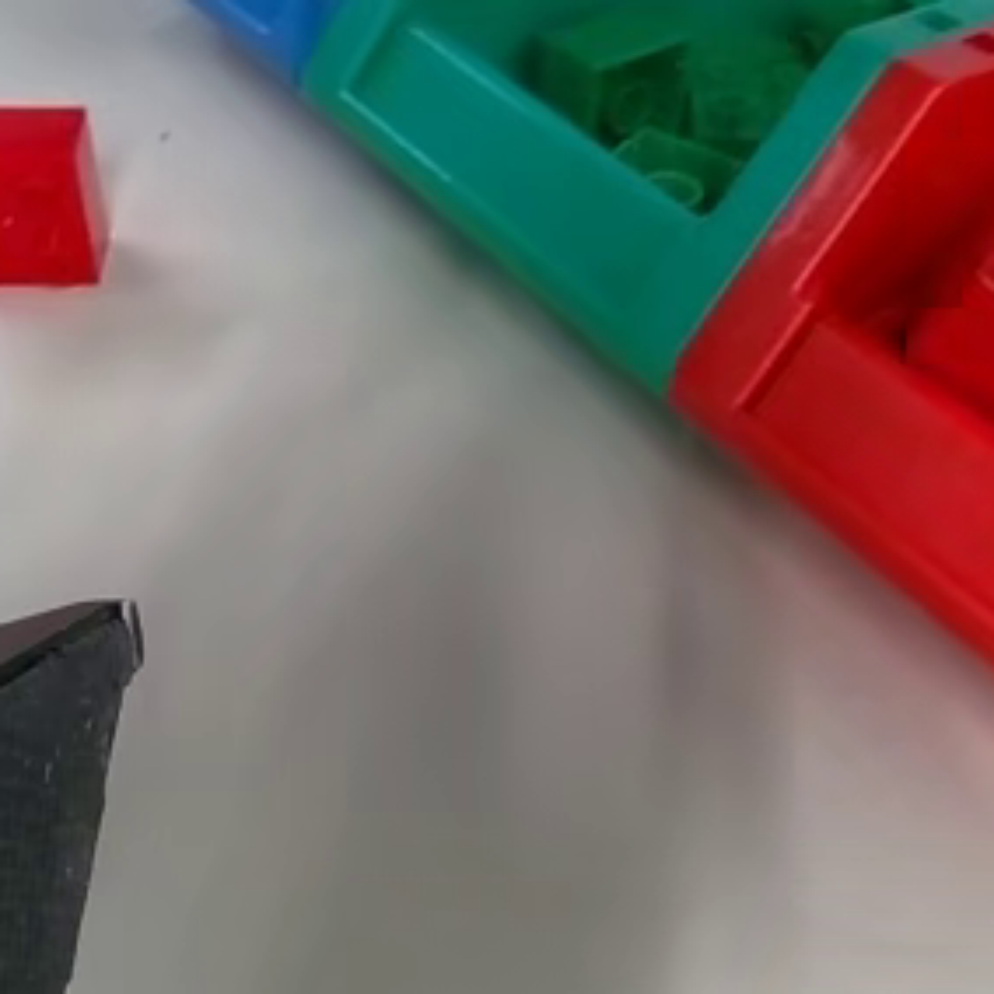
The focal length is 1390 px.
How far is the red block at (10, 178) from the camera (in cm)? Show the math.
Actual size ≈ 3.5 cm
Opposite edges: (10, 110), (10, 285)
Apparent size = 285 − 110 = 175 px
Depth = focal length × actual size / apparent size = 1390 × 3.5 / 175 = 27.8 cm
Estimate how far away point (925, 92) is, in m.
0.22
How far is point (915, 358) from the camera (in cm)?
22.5
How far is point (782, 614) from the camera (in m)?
0.24
